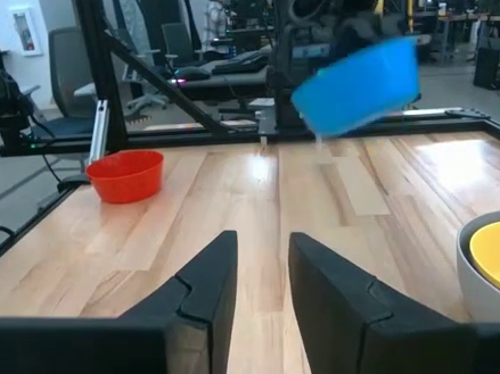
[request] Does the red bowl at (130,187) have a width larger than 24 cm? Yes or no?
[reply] no
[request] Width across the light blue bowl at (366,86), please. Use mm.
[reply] 55 mm
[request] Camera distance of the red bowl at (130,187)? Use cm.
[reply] 53.1 cm
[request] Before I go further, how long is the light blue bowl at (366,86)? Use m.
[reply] 0.103 m
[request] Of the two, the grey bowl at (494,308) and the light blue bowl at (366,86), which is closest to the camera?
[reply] the grey bowl
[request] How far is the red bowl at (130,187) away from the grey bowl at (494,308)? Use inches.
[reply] 17.3 in
